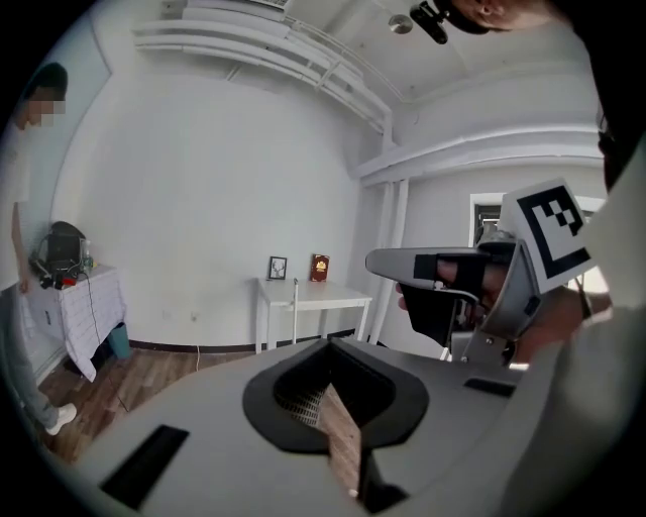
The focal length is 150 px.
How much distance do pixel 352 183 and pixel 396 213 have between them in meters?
0.616

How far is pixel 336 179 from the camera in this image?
1.540m

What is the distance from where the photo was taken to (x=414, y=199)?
145.2 cm

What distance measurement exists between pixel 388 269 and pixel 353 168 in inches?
74.56

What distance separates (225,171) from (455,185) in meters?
2.006

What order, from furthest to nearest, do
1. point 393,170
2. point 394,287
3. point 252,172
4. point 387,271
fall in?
1. point 394,287
2. point 393,170
3. point 252,172
4. point 387,271

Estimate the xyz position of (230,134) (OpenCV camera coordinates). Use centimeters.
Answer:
(-79.1, -105.8, 94.8)

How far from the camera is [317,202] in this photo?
1.462 m

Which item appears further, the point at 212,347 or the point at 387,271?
the point at 212,347

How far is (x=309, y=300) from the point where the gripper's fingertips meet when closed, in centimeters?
81.4

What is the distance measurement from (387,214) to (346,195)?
0.495 metres

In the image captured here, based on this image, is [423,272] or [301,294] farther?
[301,294]

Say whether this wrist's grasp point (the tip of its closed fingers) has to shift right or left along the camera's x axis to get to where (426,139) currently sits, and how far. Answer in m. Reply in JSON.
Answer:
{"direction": "right", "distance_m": 0.763}

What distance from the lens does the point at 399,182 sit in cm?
144.3

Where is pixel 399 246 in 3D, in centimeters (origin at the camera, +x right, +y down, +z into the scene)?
(72.3, -13.1, 139.8)

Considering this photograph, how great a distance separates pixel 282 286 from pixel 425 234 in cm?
140.9

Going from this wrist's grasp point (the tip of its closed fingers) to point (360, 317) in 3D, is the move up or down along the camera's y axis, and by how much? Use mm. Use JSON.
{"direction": "down", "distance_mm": 410}

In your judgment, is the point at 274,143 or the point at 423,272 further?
the point at 274,143

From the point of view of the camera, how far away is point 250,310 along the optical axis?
1246 millimetres

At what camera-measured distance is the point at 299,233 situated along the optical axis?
1409 mm

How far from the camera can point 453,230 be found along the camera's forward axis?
1.106 meters

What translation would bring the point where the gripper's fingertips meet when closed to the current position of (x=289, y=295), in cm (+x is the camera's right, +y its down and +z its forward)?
(-23.1, 16.7, 82.1)

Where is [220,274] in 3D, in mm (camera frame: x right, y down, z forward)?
(-840, 112, 1091)

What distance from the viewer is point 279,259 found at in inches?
52.61

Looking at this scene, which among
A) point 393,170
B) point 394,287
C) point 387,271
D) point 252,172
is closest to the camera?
point 387,271

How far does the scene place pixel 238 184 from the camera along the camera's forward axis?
3.512 feet

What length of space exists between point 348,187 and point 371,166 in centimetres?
36.7
